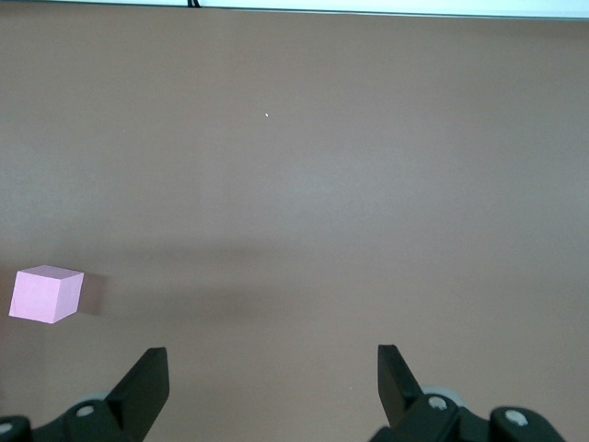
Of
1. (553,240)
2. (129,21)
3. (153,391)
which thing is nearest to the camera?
(153,391)

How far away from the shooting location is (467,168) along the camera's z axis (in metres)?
0.568

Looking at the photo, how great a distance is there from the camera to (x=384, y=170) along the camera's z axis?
0.562 m

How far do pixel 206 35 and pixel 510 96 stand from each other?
491mm

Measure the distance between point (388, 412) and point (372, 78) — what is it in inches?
20.73

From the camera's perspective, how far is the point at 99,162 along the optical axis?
544 millimetres

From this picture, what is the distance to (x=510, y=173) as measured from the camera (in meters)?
0.571

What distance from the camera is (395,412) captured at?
0.397 feet

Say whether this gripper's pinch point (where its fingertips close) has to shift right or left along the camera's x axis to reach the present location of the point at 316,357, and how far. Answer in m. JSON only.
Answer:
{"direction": "right", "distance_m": 0.042}

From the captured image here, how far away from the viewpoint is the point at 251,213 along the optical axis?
0.555 m

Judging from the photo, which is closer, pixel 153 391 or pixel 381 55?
pixel 153 391

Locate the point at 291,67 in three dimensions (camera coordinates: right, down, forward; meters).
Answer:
(-0.008, -0.241, 0.553)

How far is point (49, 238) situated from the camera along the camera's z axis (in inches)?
21.39

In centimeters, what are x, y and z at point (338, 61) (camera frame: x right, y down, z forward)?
(6.5, -25.2, 55.6)

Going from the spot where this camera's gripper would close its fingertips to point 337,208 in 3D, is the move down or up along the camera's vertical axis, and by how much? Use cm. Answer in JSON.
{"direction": "up", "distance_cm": 8.1}

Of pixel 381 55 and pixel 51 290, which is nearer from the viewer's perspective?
pixel 51 290

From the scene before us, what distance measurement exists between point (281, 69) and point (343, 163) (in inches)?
6.91

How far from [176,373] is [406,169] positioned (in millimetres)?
484

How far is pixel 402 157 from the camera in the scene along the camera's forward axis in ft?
1.848

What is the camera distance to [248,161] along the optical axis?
553mm

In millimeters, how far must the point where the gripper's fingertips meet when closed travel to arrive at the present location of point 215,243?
407

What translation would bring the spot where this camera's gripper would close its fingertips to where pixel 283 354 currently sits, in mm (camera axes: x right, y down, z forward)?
(-9, 150, 399)

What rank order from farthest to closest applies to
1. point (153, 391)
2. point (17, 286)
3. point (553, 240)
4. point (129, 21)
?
point (553, 240)
point (129, 21)
point (17, 286)
point (153, 391)

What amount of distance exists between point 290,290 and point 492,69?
0.479 m

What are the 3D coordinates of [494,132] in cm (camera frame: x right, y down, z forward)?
(31.8, -14.5, 56.8)

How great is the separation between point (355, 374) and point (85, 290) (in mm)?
445

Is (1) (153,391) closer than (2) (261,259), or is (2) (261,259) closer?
(1) (153,391)
